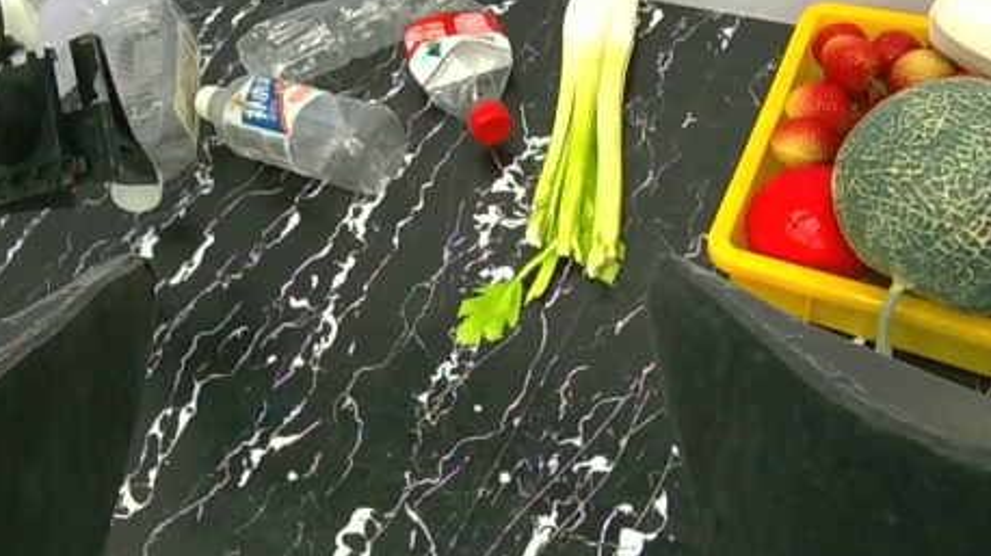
(1) Would lifting the bottle @ (345, 141) straight up in the picture leave it on the right side of the image?
Solution: no
(2) Sorting detections by x ascending, would the bottle @ (345, 141) come after or before an object sitting exactly at the image centre?
Solution: before
